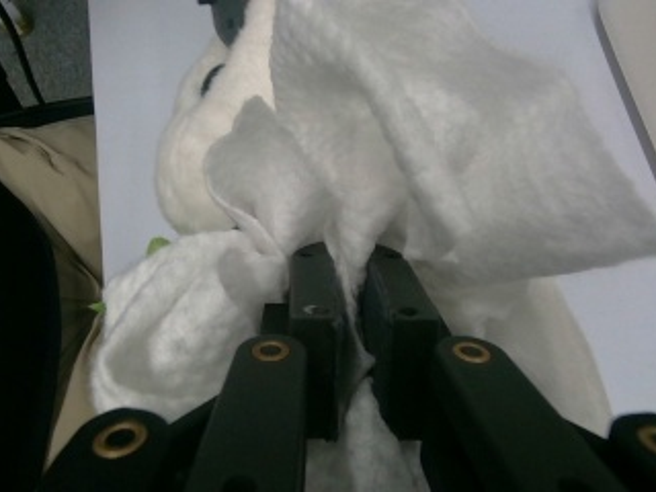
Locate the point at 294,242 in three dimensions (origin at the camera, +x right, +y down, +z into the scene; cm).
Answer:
(-0.9, -0.1, 11.6)

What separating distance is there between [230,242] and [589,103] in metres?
0.266

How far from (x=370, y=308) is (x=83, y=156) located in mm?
357

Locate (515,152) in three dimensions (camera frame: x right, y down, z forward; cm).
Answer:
(3.9, -2.0, 9.7)

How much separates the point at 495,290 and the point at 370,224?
3.9cm

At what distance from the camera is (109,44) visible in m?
0.281

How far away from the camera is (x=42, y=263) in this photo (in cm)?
33.6

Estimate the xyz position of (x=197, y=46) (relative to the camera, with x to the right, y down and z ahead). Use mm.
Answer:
(-84, -129, 282)

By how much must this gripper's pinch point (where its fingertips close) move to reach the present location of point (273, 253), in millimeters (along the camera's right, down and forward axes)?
(-16, -5, 3)

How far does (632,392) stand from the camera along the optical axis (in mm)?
233

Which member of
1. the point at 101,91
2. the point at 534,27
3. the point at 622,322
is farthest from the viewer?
the point at 534,27

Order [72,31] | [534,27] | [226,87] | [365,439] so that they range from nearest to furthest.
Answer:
[365,439] < [226,87] < [534,27] < [72,31]

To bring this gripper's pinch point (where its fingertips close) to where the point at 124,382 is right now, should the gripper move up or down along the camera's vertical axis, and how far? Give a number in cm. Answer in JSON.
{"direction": "down", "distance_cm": 2.2}

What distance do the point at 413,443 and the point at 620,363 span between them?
0.206 m

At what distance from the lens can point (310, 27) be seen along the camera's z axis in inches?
4.02

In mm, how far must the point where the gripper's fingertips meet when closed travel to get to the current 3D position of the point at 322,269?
15

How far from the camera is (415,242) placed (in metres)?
0.118

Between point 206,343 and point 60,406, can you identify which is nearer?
point 206,343

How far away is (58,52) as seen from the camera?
1.054m

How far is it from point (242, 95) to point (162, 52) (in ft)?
0.569

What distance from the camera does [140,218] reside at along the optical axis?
0.248 metres

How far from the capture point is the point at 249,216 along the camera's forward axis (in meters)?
0.117

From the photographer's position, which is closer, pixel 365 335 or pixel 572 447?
pixel 572 447

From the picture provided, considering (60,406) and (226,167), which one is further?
(60,406)

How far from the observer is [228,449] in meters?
0.051

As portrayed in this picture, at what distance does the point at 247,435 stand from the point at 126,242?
8.56 inches

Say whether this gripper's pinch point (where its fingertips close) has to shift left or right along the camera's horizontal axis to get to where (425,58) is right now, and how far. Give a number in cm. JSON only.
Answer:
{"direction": "right", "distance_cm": 2.2}
